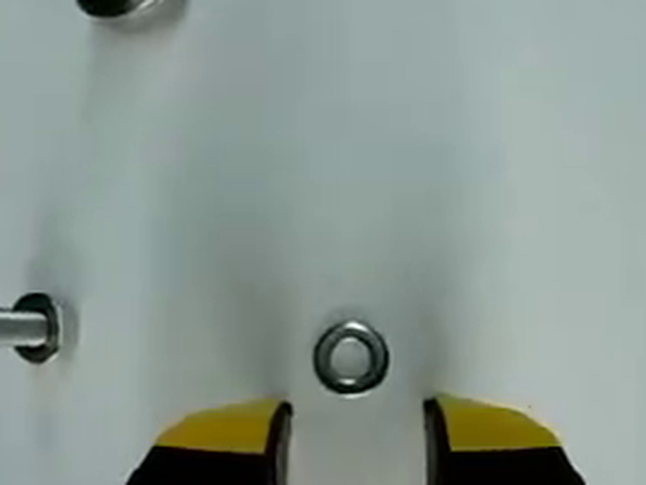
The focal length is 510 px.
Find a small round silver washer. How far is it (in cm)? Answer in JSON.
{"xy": [337, 344], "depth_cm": 13.1}
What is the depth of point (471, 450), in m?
0.083
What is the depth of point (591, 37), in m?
0.155
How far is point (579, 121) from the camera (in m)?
0.147
